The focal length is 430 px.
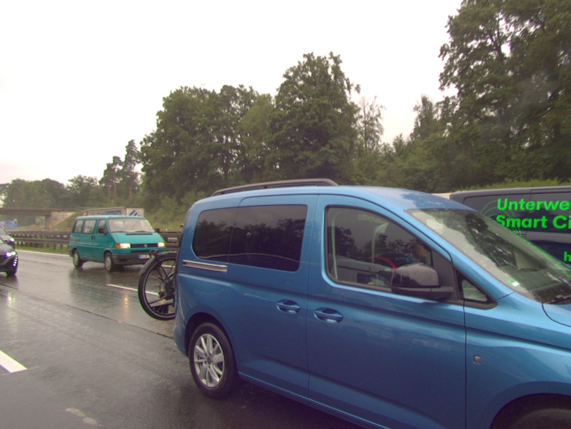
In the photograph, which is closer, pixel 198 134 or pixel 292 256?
pixel 292 256

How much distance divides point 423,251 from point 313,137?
54.3 metres

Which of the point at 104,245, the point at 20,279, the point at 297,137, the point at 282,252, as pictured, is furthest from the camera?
the point at 297,137

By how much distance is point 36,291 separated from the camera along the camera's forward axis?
10.5 meters

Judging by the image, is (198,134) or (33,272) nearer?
(33,272)

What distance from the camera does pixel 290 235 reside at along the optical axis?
10.6 ft

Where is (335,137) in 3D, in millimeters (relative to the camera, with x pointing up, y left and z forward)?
(10899, -7287, 61968)

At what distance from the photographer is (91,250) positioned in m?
15.3

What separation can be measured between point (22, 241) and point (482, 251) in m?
37.0

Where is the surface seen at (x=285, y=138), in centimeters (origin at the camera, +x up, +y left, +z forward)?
(960, -2, 5612)

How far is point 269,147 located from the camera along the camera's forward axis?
62.6 meters

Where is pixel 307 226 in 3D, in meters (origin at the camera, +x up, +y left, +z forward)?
(-0.09, -0.18, 3.37)

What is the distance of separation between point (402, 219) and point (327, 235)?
79 centimetres

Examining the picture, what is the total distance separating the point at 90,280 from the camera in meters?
15.5

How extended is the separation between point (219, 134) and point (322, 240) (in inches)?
3006

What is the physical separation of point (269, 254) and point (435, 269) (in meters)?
1.50

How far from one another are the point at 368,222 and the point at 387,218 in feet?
0.41

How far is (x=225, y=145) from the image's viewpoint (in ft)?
255

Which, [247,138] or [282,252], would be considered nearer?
[282,252]

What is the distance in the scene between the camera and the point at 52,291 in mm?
10417

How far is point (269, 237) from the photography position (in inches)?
130

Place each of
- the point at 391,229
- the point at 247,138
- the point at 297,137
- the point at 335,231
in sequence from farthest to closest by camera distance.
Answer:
the point at 247,138 > the point at 297,137 > the point at 335,231 > the point at 391,229

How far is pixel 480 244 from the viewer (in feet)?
11.5
